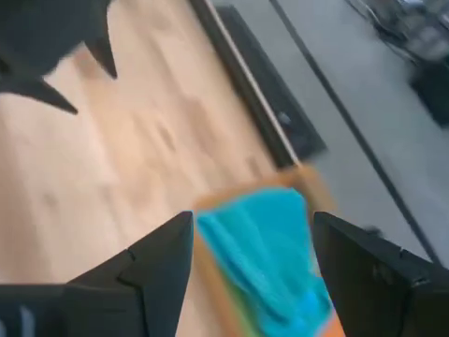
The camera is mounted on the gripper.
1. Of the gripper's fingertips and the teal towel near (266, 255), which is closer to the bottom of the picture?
the teal towel near (266, 255)
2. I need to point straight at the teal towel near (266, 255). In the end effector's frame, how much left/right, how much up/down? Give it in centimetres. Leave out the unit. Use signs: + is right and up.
+3.2, -14.1
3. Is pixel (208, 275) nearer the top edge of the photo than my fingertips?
no
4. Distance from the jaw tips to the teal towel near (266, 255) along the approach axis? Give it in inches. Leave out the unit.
6.8
